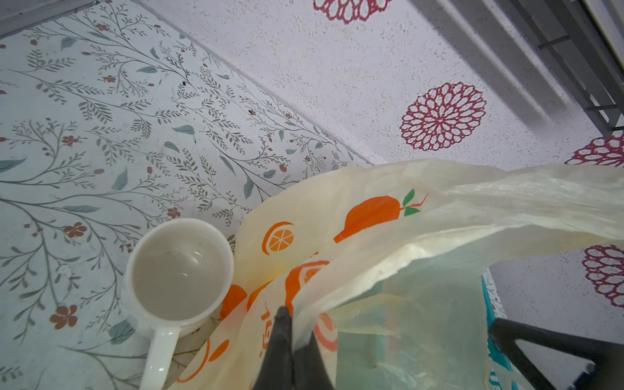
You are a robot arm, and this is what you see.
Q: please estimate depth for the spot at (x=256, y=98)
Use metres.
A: Approx. 0.463 m.
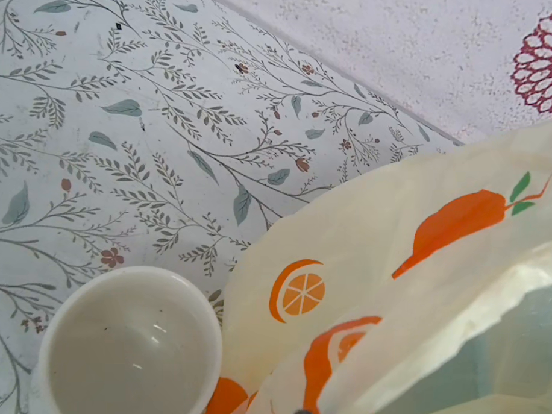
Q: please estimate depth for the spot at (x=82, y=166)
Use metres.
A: Approx. 0.335 m.
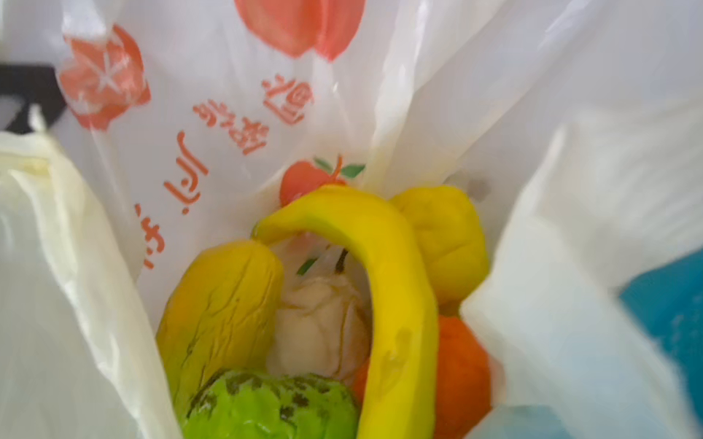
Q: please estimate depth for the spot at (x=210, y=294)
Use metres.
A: Approx. 0.214 m.
